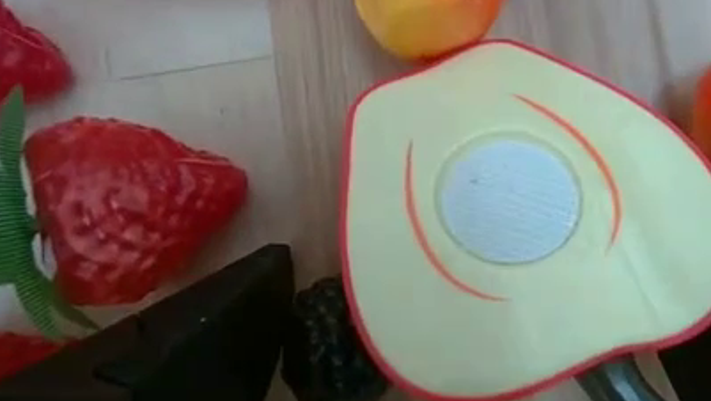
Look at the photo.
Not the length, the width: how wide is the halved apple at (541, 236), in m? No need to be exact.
Roughly 0.05 m.
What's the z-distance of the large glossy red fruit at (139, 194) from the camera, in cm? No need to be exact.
Maybe 9 cm.
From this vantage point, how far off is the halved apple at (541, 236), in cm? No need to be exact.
Roughly 7 cm from the viewpoint.
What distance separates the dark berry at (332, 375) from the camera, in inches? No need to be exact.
Roughly 4 in from the viewpoint.
